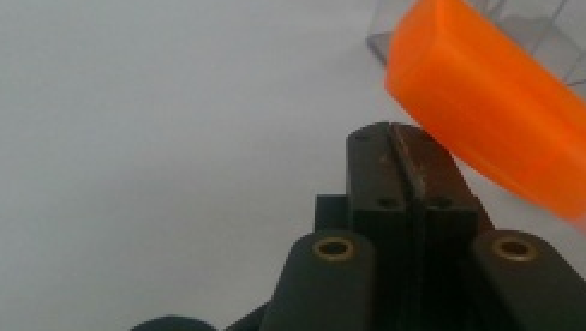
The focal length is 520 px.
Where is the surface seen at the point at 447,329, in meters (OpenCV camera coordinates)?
(0.024, 0.026, 0.080)

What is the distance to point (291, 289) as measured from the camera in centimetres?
6.5

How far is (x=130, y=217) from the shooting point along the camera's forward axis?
17.0 centimetres

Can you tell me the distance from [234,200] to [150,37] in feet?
0.302

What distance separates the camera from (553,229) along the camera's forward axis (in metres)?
0.194

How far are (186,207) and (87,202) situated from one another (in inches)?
1.19

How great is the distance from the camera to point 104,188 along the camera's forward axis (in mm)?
175

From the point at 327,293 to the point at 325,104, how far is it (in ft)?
0.528

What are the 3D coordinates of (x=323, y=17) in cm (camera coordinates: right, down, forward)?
(1.5, -7.4, 26.0)

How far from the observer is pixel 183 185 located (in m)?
0.181

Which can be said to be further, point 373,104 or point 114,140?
point 373,104

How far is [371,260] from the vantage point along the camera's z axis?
6.9 cm

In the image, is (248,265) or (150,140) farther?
(150,140)

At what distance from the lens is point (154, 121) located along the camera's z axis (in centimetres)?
19.7

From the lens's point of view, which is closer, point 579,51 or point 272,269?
point 272,269

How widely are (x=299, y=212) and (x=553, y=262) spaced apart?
0.118 m

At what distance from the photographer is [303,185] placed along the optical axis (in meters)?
0.189

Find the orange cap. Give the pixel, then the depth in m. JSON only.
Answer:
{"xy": [500, 121], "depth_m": 0.079}
